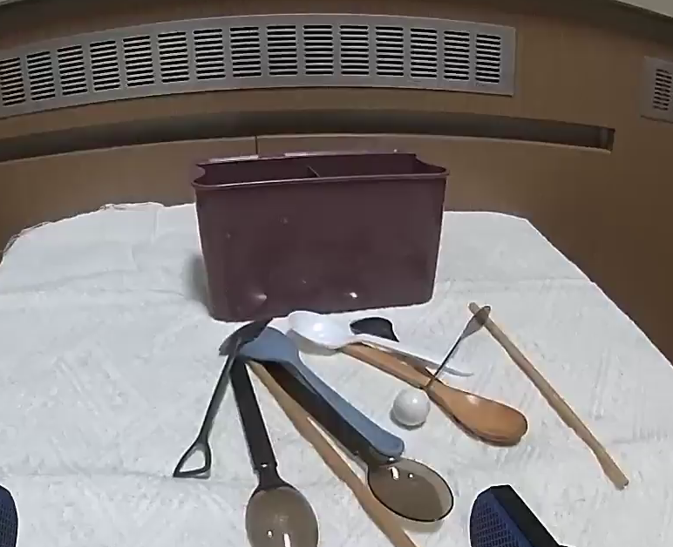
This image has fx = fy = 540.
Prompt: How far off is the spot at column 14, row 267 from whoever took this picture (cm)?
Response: 47.2 cm from the camera.

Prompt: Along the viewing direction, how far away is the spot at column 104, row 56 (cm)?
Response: Looks like 50.2 cm.

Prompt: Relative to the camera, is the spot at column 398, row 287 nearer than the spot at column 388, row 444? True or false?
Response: false

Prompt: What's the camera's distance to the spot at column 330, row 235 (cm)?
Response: 38.6 cm.

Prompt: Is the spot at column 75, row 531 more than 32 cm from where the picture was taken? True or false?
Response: false

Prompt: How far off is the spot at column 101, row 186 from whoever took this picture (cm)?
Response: It's about 56.7 cm away.

